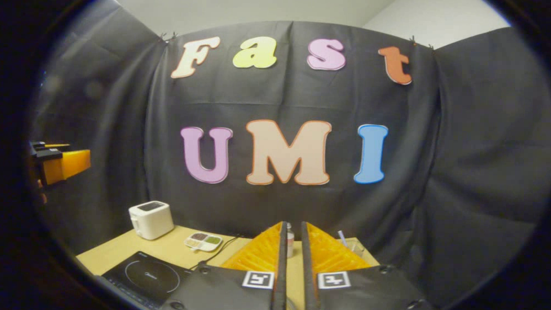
Query: Does the surface at (354, 193) lie beyond 40 cm of the camera?
(A) No
(B) Yes
Result: B
Query: Depth reading at the surface at (282, 90)?
(A) 143.8 cm
(B) 41.6 cm
(C) 77.3 cm
Result: C
Query: Taking depth into account, what's the distance between the surface at (282, 90) and the surface at (284, 106)?
(A) 9.0 cm
(B) 57.1 cm
(C) 16.6 cm
(D) 30.8 cm
Result: A
Query: What distance is the surface at (378, 174) from the camera at?
(A) 37.8 cm
(B) 75.2 cm
(C) 149.4 cm
Result: B
